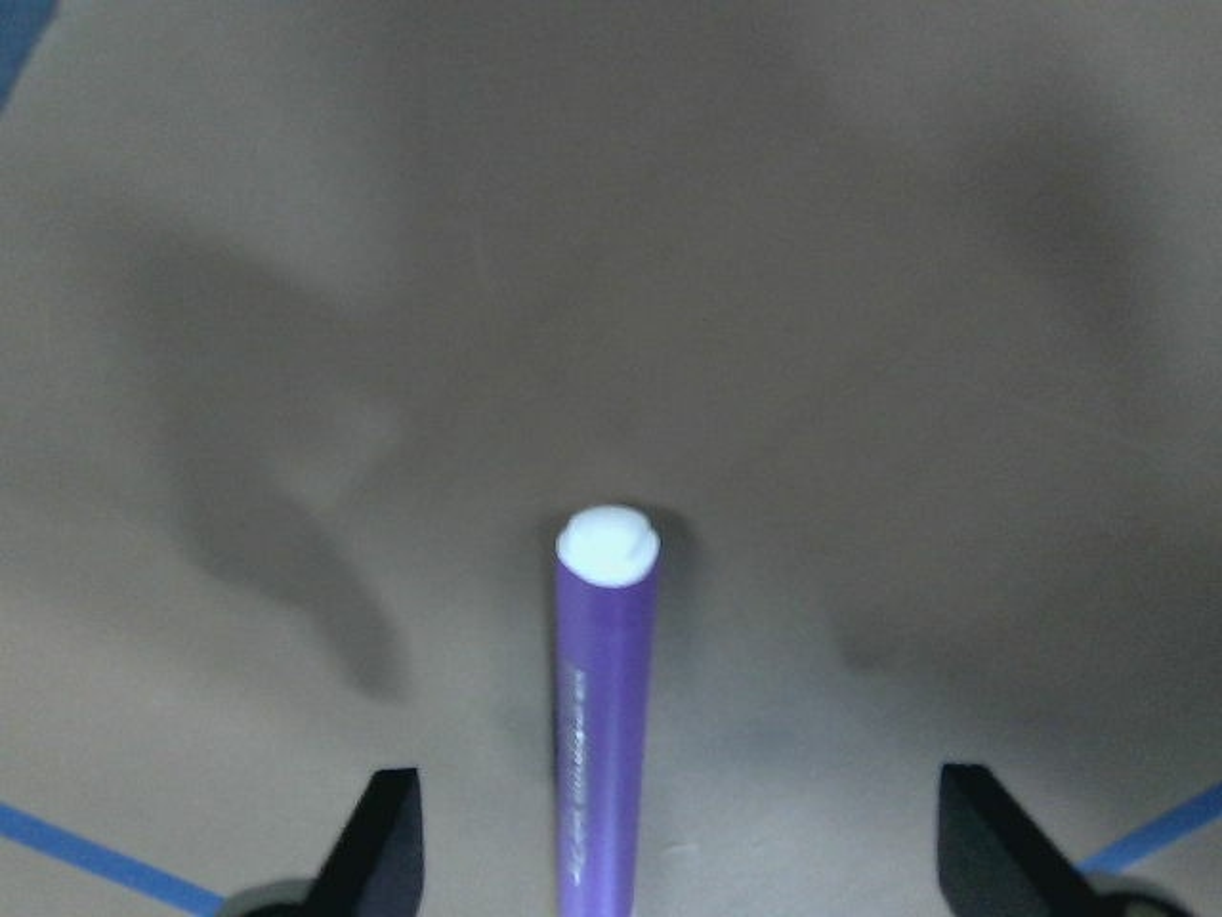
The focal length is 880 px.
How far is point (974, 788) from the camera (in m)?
0.14
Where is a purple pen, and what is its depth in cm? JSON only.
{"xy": [608, 545], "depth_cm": 13.2}
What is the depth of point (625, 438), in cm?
13.1
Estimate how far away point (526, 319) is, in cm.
12.0
